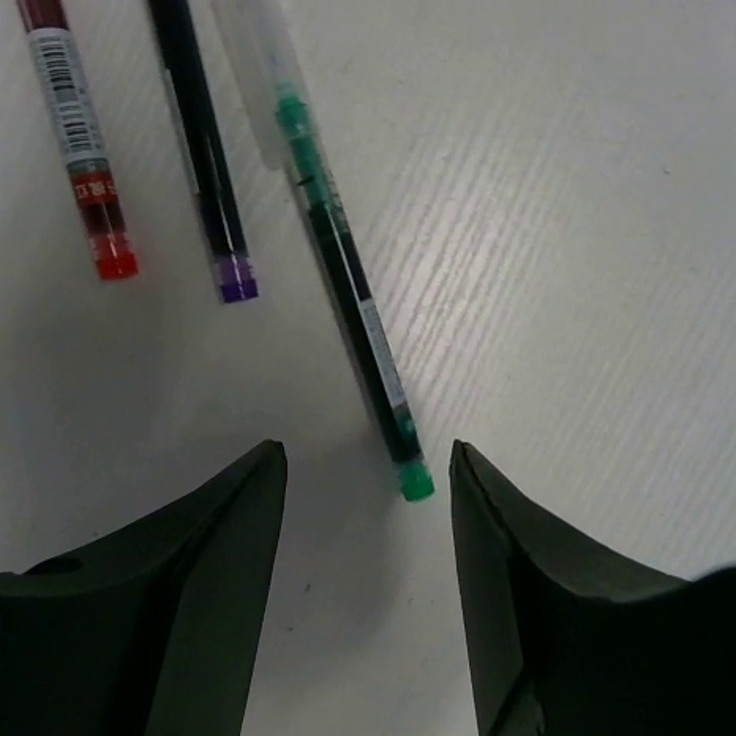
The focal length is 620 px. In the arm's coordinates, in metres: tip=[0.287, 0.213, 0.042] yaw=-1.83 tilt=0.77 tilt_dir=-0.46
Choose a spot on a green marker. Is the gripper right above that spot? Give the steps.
Green marker: at (253, 27)
Going straight down, the gripper lands at: (351, 433)
Offset right in the image ≈ -0.025 m
Offset up in the image ≈ 0.106 m
Image right, in the arm's axes = (cos(yaw), sin(yaw)) = (cos(-1.83), sin(-1.83)) = (-0.256, -0.967)
Image up, in the arm's axes = (-sin(yaw), cos(yaw)) = (0.967, -0.256)
Move = offset right × image right + offset up × image up = -0.025 × (-0.256, -0.967) + 0.106 × (0.967, -0.256) = (0.109, -0.003) m
Target = tip + move = (0.287, 0.213) + (0.109, -0.003) = (0.396, 0.210) m
Distance to move = √(0.109² + (-0.003)²) = 0.109 m
Lined up (within 0.02 m)? 0.109 ≥ 0.02, so no
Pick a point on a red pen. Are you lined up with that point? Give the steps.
Red pen: at (52, 46)
Going straight down, the gripper lands at: (351, 433)
Offset right in the image ≈ -0.071 m
Offset up in the image ≈ 0.097 m
Image right, in the arm's axes = (cos(yaw), sin(yaw)) = (cos(-1.83), sin(-1.83)) = (-0.256, -0.967)
Image up, in the arm's axes = (-sin(yaw), cos(yaw)) = (0.967, -0.256)
Move = offset right × image right + offset up × image up = -0.071 × (-0.256, -0.967) + 0.097 × (0.967, -0.256) = (0.112, 0.044) m
Target = tip + move = (0.287, 0.213) + (0.112, 0.044) = (0.399, 0.257) m
Distance to move = √(0.112² + 0.044²) = 0.120 m
Lined up (within 0.02 m)? 0.120 ≥ 0.02, so no
